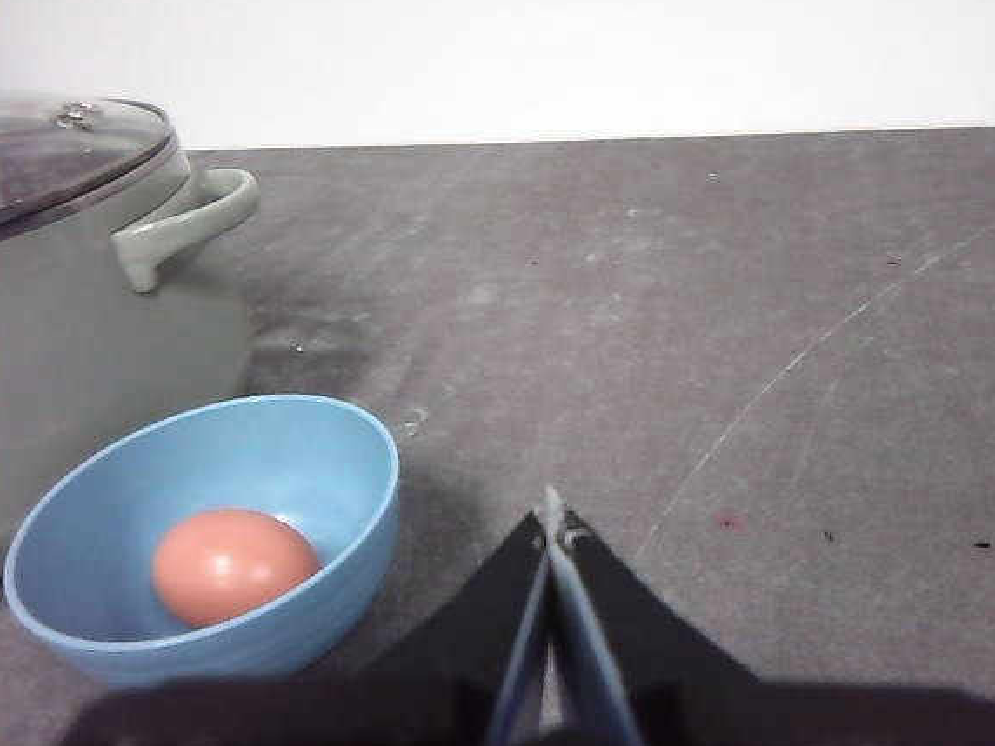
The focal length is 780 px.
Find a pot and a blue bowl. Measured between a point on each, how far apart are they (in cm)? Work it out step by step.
Pot: at (115, 326), depth ≈ 29.5 cm
Blue bowl: at (313, 461), depth ≈ 30.8 cm
Difference across the image ≈ 8.7 cm
Depth difference = 30.8 - 29.5 = 1.3 cm
Straight-line distance = √(difference across the image² + depth difference²) = √(8.7² + 1.3²) = 8.8 cm
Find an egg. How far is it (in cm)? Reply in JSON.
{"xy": [228, 560], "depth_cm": 26.1}
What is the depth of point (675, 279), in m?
0.498
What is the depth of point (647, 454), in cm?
35.0
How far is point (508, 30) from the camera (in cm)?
73.4
